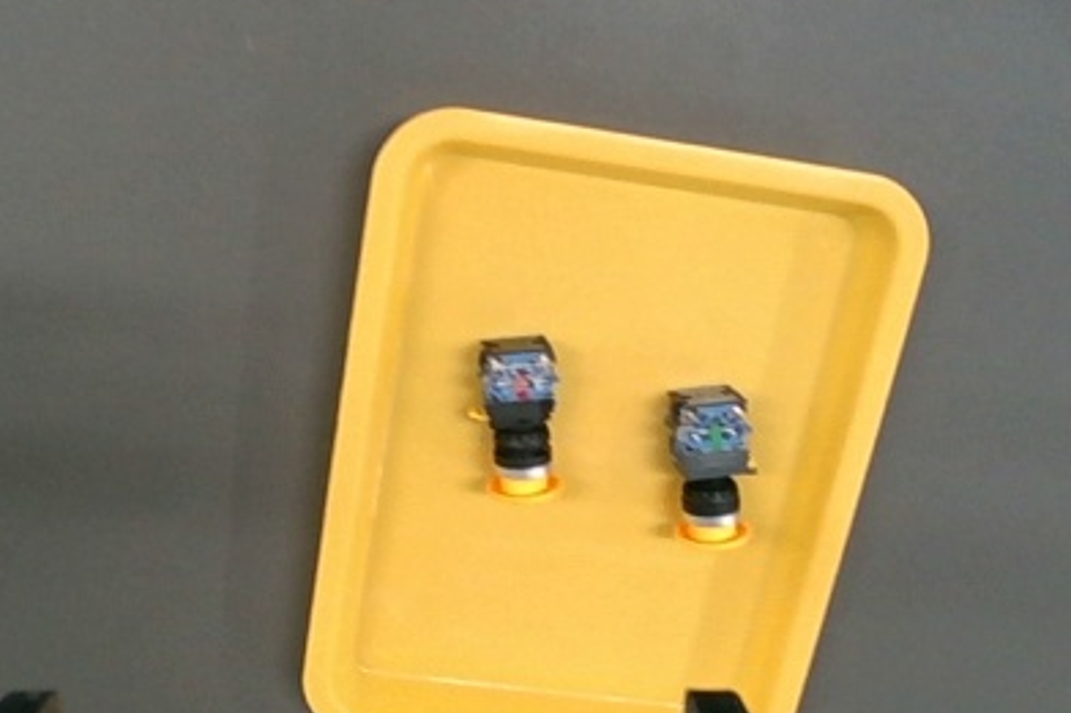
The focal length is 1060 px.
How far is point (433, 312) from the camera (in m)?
0.524
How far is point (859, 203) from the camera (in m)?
0.494
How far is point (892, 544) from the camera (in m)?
0.572
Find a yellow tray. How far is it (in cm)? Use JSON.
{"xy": [484, 624], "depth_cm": 57.7}
